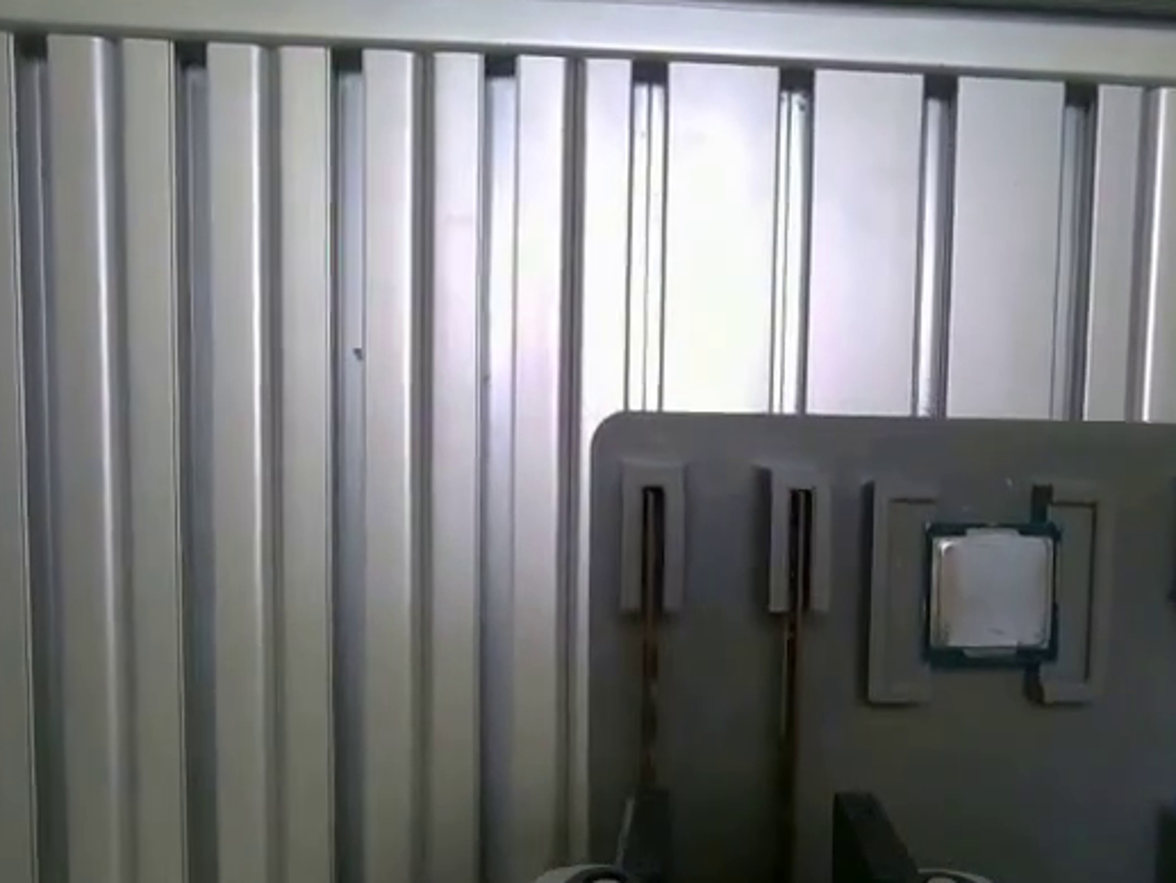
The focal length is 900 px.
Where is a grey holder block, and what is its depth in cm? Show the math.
Location: (1077, 506)
Opposite edges: (1072, 702), (1075, 483)
Span in pixels = sqrt((1075 - 1072)^2 + (702 - 483)^2) = 219 px
Physical span ≈ 5.8 cm
Distance from the camera = focal length * physical span / span in pixels = 900 * 5.8 / 219 = 23.8 cm
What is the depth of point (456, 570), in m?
0.245
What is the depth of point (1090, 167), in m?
0.246
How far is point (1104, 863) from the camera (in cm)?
25.1
